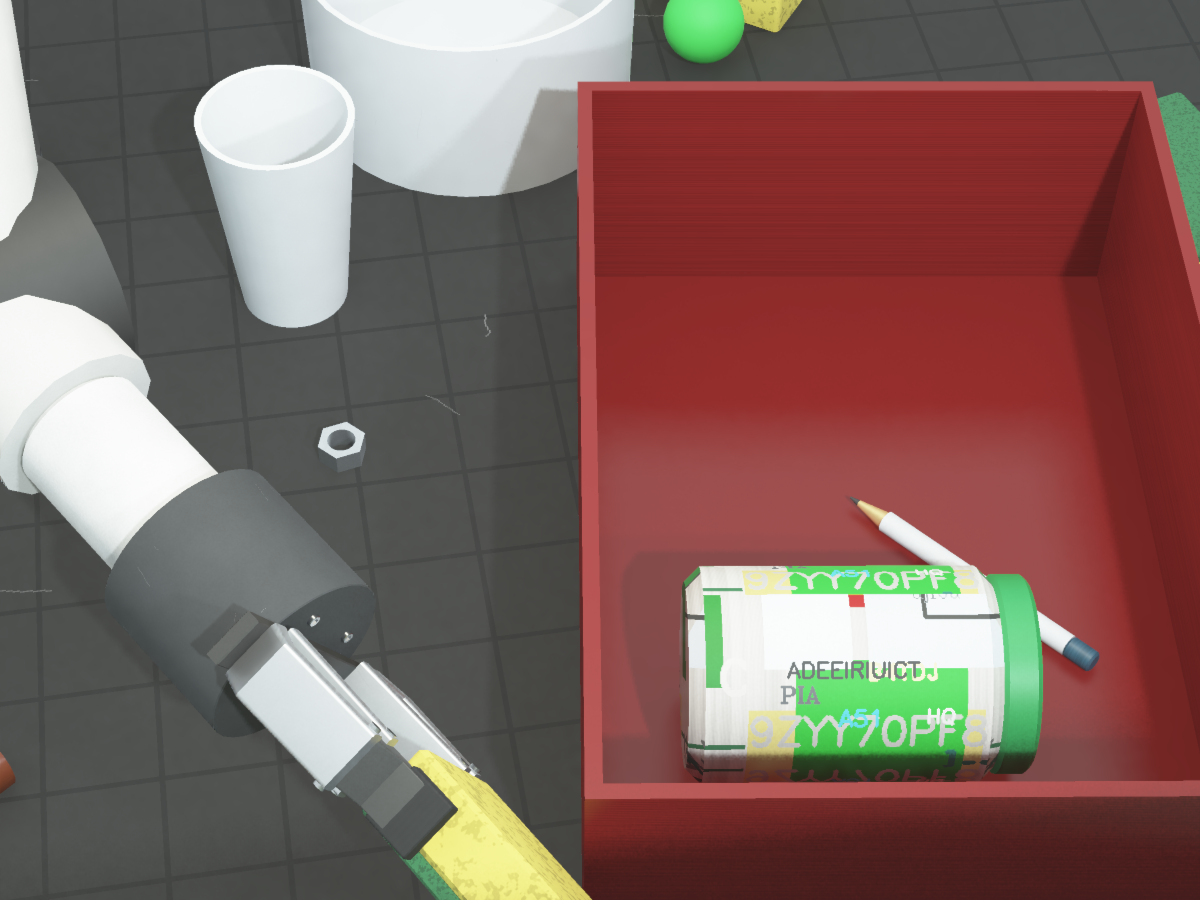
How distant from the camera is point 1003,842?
2.737 feet

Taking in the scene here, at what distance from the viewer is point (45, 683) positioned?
0.985 metres

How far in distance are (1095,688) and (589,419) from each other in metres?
0.247

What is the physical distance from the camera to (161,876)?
925mm

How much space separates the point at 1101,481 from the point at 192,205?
1.529 ft

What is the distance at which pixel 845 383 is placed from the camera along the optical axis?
1.099 meters

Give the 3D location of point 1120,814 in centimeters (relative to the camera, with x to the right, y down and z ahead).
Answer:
(18.2, 12.7, 82.1)

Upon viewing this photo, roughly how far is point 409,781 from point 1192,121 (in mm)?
598

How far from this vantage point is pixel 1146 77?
125.2cm

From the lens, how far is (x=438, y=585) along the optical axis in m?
1.022

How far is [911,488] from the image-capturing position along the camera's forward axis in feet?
3.468

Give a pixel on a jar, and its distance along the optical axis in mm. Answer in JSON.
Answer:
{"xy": [858, 674], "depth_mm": 894}

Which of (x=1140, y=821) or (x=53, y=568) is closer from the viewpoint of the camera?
(x=1140, y=821)

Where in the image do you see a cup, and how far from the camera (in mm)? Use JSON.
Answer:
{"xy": [286, 202], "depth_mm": 1051}

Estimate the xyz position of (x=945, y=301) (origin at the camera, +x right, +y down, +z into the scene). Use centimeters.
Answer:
(16.7, -7.2, 113.5)

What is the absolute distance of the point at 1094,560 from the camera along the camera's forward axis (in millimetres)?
1031

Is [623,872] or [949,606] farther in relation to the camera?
[949,606]

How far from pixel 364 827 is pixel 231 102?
1.141 ft

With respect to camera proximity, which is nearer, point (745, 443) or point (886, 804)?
point (886, 804)
